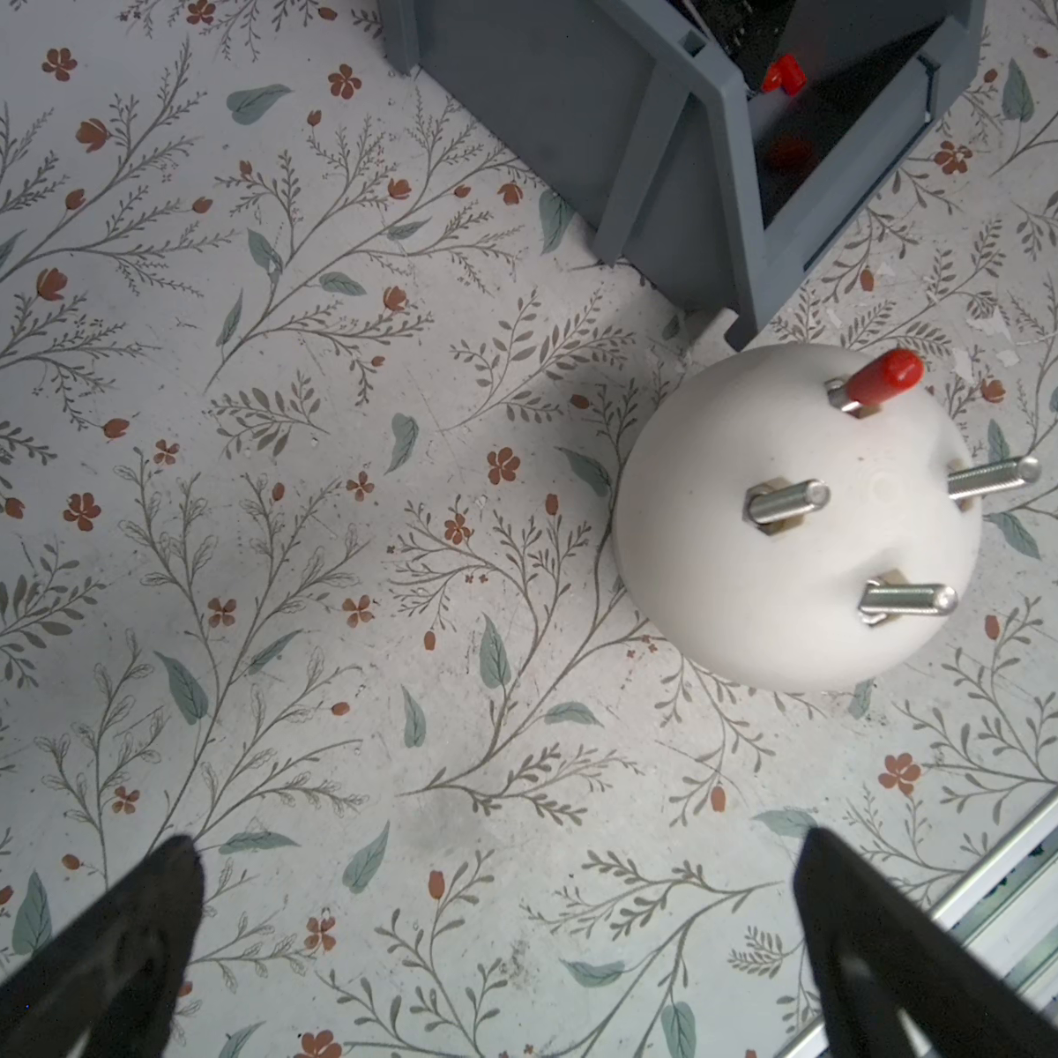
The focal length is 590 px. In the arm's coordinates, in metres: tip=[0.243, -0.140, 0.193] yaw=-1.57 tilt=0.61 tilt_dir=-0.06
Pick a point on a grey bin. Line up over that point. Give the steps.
Grey bin: pixel (609, 93)
Where the gripper would land: (473, 703)
Offset right in the image ≈ 0.050 m
Offset up in the image ≈ 0.219 m
Image right, in the arm's axes = (cos(yaw), sin(yaw)) = (cos(-1.57), sin(-1.57)) = (0.001, -1.000)
Image up, in the arm's axes = (-sin(yaw), cos(yaw)) = (1.000, 0.001)
Move = offset right × image right + offset up × image up = 0.050 × (0.001, -1.000) + 0.219 × (1.000, 0.001) = (0.219, -0.050) m
New position = tip + move = (0.243, -0.140) + (0.219, -0.050) = (0.462, -0.190) m
Length of the move = √(0.219² + (-0.050)²) = 0.225 m
Already lined up (within 0.02 m)? 0.225 ≥ 0.02, so no
